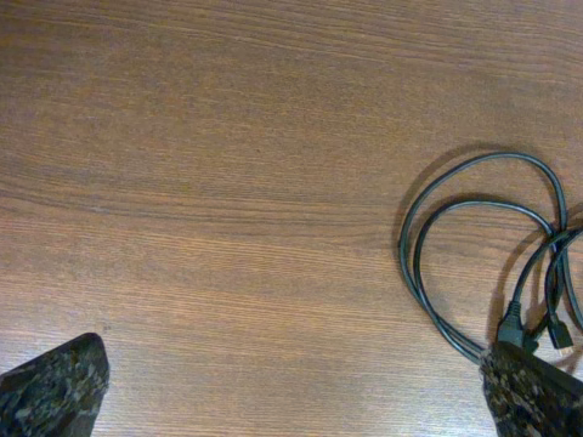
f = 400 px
How far does the camera sit from point (379, 148)?

Approximately 35.3 cm.

distance camera point (254, 342)

Approximately 34.1 cm.

What depth would a depth sensor at the camera report for point (18, 192)?

Approximately 34.6 cm.

Along the viewing direction, how far away is point (235, 311)?

Approximately 34.3 cm.

So how far away from us is point (361, 168) in this picture?

Approximately 35.2 cm.

If you stretched a string from point (477, 333) straight to point (379, 148), how long would it be?

Approximately 18.7 cm.

Estimate the camera's range to point (477, 333).

Approximately 34.5 cm.

Estimate the real-world distance between point (18, 192) and point (254, 342).

Approximately 24.1 cm.

